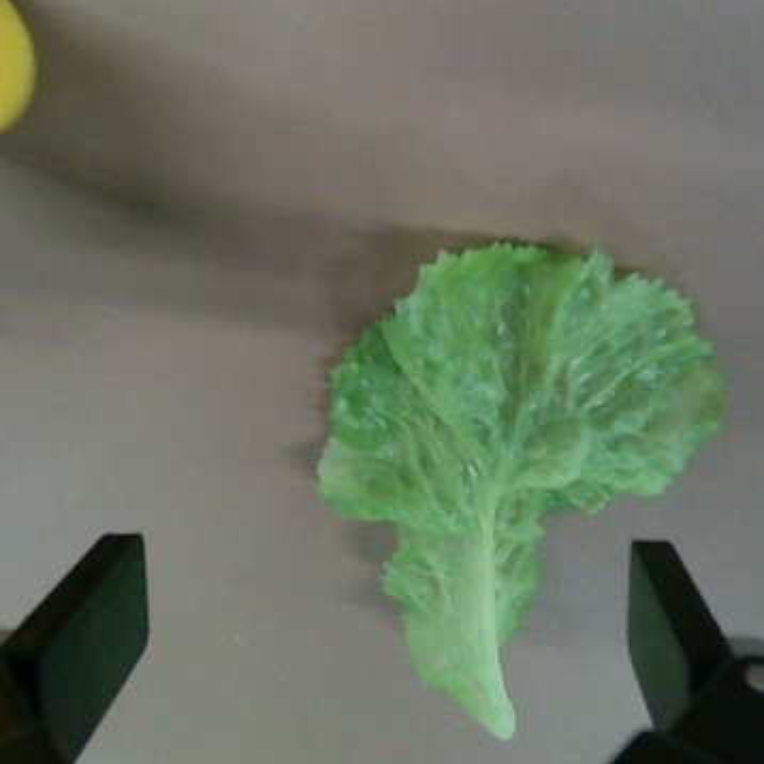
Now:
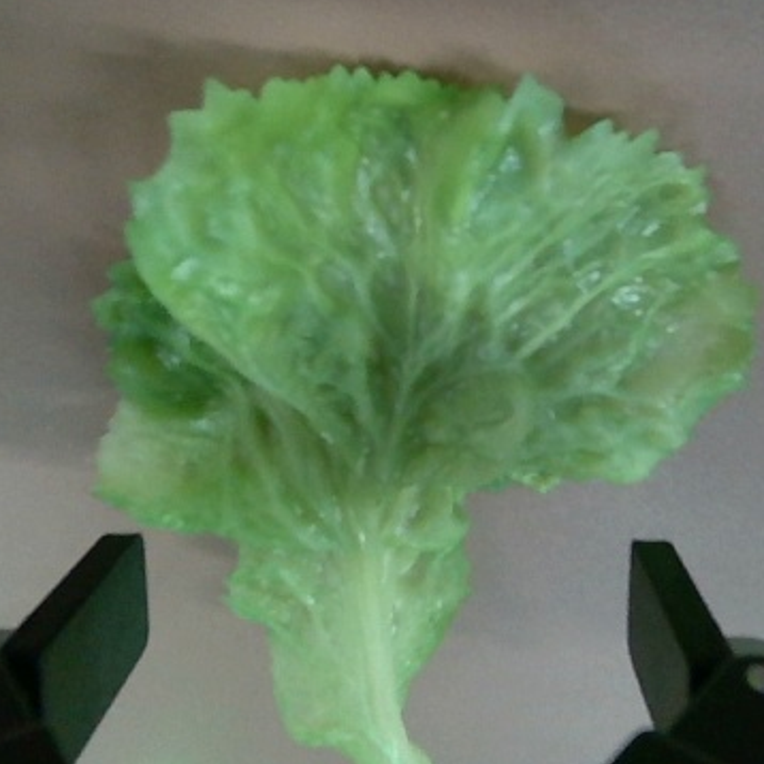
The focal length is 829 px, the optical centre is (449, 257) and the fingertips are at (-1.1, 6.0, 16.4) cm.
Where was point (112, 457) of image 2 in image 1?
[326, 473]
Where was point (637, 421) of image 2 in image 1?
[654, 452]
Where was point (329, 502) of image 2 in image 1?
[466, 500]
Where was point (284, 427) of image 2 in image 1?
[440, 452]
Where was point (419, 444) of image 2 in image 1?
[524, 460]
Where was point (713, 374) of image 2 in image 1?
[700, 423]
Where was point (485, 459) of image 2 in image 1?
[563, 470]
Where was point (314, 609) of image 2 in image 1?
[444, 582]
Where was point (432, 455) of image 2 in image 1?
[531, 468]
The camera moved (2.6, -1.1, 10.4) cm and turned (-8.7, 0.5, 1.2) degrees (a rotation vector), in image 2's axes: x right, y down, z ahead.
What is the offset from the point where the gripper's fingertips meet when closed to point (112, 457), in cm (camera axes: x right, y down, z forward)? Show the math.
In image 1: (326, 473)
Lens distortion: small
With the camera's turn undone = (326, 473) rotated by (8.7, -0.5, -1.2) degrees = (325, 345)
Shift in x = 325 - 112 = 213 px
Pixels from centre = 325 - 449 = -124 px
Depth = (focal length * move right - pixels from centre * move ahead) / shift = (829 * 2.6 - (-124) * 10.4) / 213 = (2155.4 - (-1289.6)) / 213 = 3445 / 213 = 16.2 cm
Right of the camera = (x - centre x) * depth / focal length = (112 - 449) * 16.2 / 829 = -6.6 cm
Down from the camera = (y - centre y) * depth / focal length = (457 - 257) * 16.2 / 829 = 3.9 cm
From the fingertips = (right, down, depth) - fingertips = (-6.6, 3.9, 16.2) - (-1.1, 6.0, 16.4) = (-5.5, -2.1, -0.2) cm
Between the fingers? no
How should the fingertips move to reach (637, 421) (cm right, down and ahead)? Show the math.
In image 1: (654, 452)
Lens distortion: small
With the camera's turn undone = (654, 452) rotated by (8.7, -0.5, -1.2) degrees = (644, 318)
Shift in y = 318 - 421 = -103 px
Pixels from centre = 318 - 257 = 61 px
Depth = (focal length * move down - pixels from centre * move ahead) / shift = (829 * (-1.1) - 61 * 10.4) / (-103) = (-911.9 - 634.4) / (-103) = -1546.3 / (-103) = 15.0 cm
Right of the camera = (x - centre x) * depth / focal length = (637 - 449) * 15.0 / 829 = 3.4 cm
Down from the camera = (y - centre y) * depth / focal length = (421 - 257) * 15.0 / 829 = 3.0 cm
From the fingertips = (right, down, depth) - fingertips = (3.4, 3.0, 15.0) - (-1.1, 6.0, 16.4) = (4.5, -3.0, -1.4) cm
Between the fingers? no
